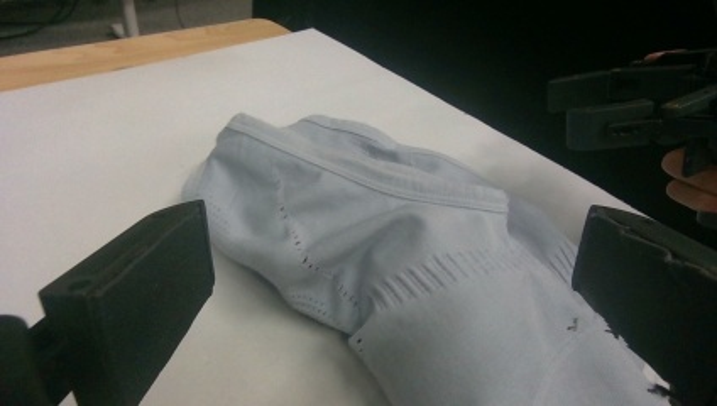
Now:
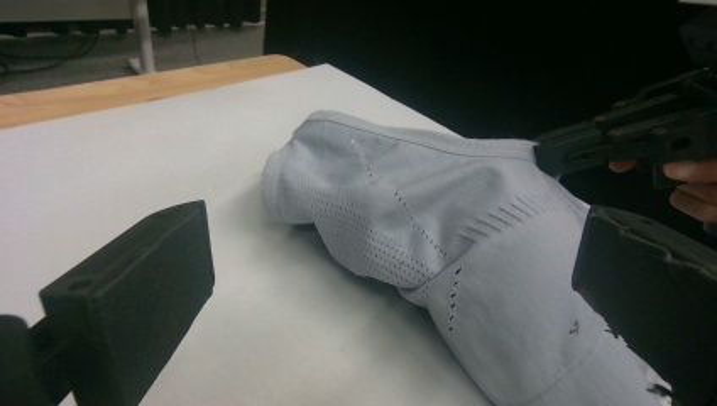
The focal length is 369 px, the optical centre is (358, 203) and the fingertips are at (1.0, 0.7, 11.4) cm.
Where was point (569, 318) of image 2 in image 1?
[565, 317]
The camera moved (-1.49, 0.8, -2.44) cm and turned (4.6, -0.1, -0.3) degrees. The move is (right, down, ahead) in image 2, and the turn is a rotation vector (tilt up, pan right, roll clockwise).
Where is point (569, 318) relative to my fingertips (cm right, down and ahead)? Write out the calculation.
Same point in image 1: (565, 317)
Lens distortion: small
Without the rotation = (565, 317) rotated by (-4.6, 0.1, 0.3) degrees = (571, 352)
Disparity in y = 352 − 318 = 34 px
Pixels from centre = 352 − 203 = 149 px
Depth = (focal length × move down − pixels from centre × move ahead) / disparity = (369 × 0.8 − 149 × (-2.44)) / 34 = (295.2 − (-363.56)) / 34 = 658.76 / 34 = 19.4 cm
Right of the camera = (x − centre x) × depth / focal length = (569 − 358) × 19.4 / 369 = 11.1 cm
Down from the camera = (y − centre y) × depth / focal length = (318 − 203) × 19.4 / 369 = 6.0 cm
From the fingertips = (right, down, depth) − fingertips = (11.1, 6.0, 19.4) − (1.0, 0.7, 11.4) = (10.1, 5.3, 8.0) cm
Between the fingers? no
